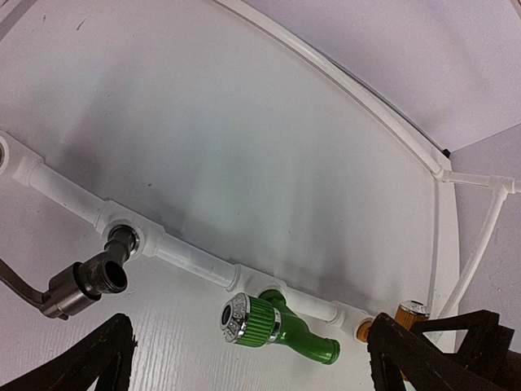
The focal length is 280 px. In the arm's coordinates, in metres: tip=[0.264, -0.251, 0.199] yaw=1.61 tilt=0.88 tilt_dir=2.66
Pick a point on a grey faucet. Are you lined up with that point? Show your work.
Grey faucet: at (85, 286)
Spot straight below the gripper: (154, 290)
Offset right in the picture ≈ -0.063 m
Offset up in the picture ≈ 0.009 m
Picture right, in the arm's axes = (cos(yaw), sin(yaw)) = (cos(1.61), sin(1.61)) = (-0.039, 0.999)
Picture up, in the arm's axes = (-sin(yaw), cos(yaw)) = (-0.999, -0.039)
Move = offset right · picture right + offset up · picture up = -0.063 · (-0.039, 0.999) + 0.009 · (-0.999, -0.039) = (-0.007, -0.063) m
New position = tip + move = (0.264, -0.251) + (-0.007, -0.063) = (0.257, -0.314) m
Distance to move = √((-0.007)² + (-0.063)²) = 0.063 m
Lined up (within 0.02 m)? 0.063 ≥ 0.02, so no
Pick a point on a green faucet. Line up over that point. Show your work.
Green faucet: at (272, 326)
Spot straight below the gripper: (154, 290)
Offset right in the picture ≈ 0.056 m
Offset up in the picture ≈ -0.015 m
Picture right, in the arm's axes = (cos(yaw), sin(yaw)) = (cos(1.61), sin(1.61)) = (-0.039, 0.999)
Picture up, in the arm's axes = (-sin(yaw), cos(yaw)) = (-0.999, -0.039)
Move = offset right · picture right + offset up · picture up = 0.056 · (-0.039, 0.999) + (-0.015) · (-0.999, -0.039) = (0.013, 0.057) m
New position = tip + move = (0.264, -0.251) + (0.013, 0.057) = (0.277, -0.194) m
Distance to move = √(0.013² + 0.057²) = 0.058 m
Already lined up (within 0.02 m)? 0.058 ≥ 0.02, so no
